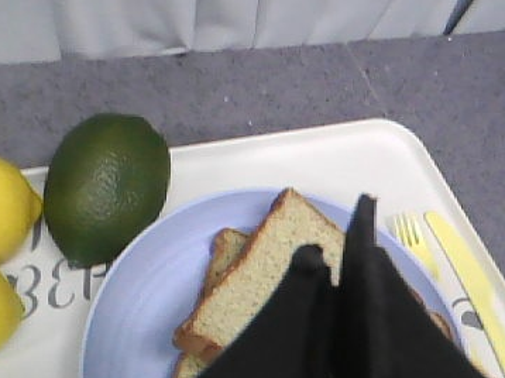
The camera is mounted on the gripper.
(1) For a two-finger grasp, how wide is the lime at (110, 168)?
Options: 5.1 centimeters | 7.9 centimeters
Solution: 7.9 centimeters
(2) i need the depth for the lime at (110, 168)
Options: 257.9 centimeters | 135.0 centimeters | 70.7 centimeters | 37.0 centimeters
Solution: 37.0 centimeters
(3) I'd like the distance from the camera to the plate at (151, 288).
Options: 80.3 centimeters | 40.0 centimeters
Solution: 40.0 centimeters
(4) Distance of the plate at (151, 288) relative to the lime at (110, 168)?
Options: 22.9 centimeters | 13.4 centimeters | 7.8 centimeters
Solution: 7.8 centimeters
